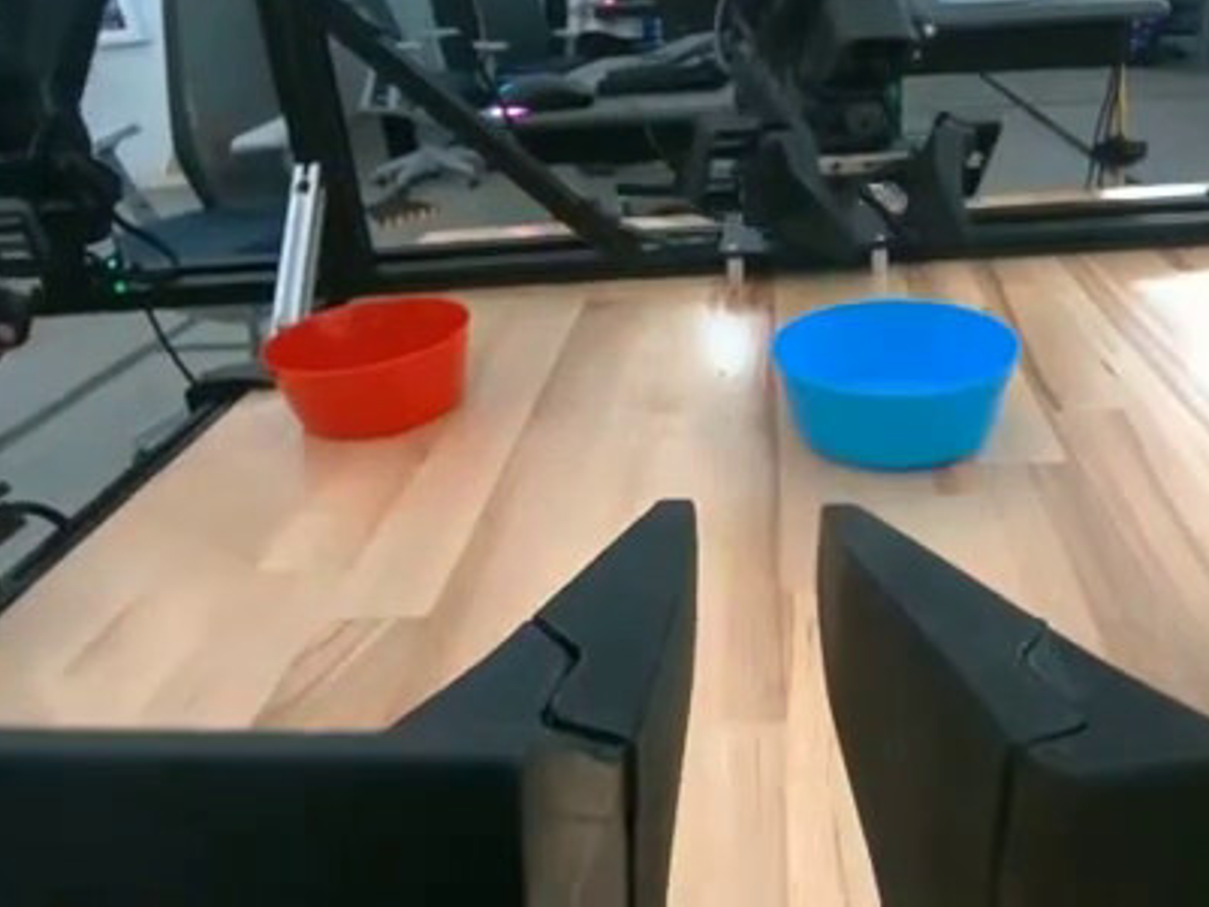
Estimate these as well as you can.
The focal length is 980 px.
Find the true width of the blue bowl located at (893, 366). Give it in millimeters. About 99 millimeters.
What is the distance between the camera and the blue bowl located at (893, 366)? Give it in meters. 0.524 meters.
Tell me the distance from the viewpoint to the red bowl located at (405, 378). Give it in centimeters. Roughly 53.1 centimeters from the viewpoint.
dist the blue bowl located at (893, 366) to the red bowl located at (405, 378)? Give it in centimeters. approx 26.4 centimeters
